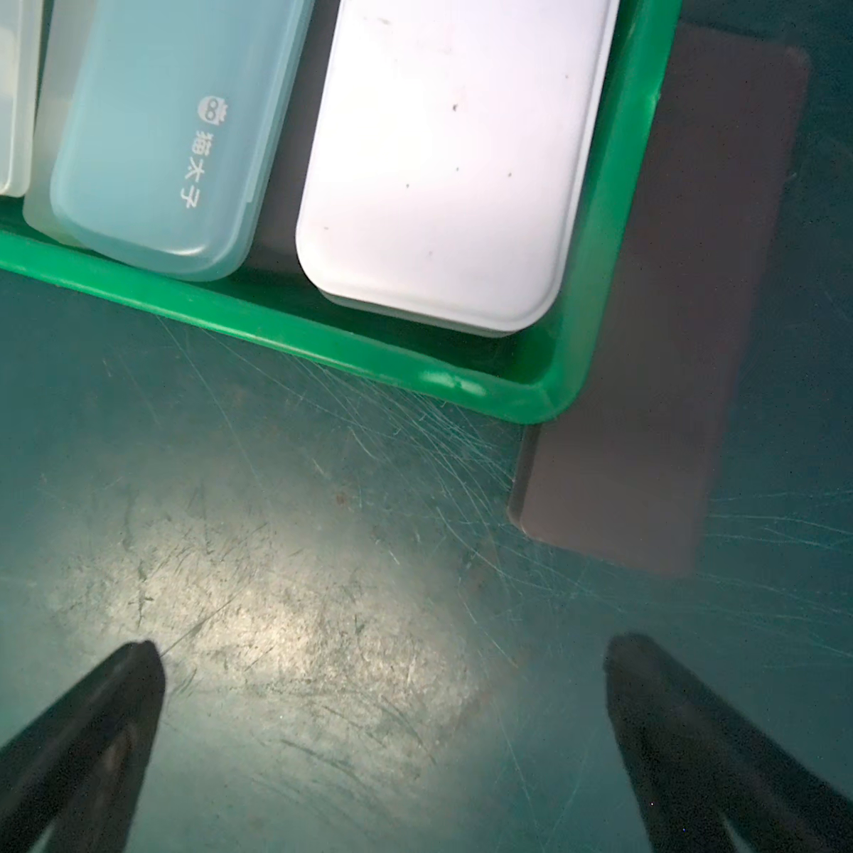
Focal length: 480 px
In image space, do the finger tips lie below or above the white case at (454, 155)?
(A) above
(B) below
(B) below
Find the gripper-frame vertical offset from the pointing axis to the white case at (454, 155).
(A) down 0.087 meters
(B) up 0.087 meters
(B) up 0.087 meters
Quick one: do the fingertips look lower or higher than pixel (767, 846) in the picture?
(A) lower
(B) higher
(B) higher
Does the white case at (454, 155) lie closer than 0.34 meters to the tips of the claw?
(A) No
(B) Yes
(B) Yes
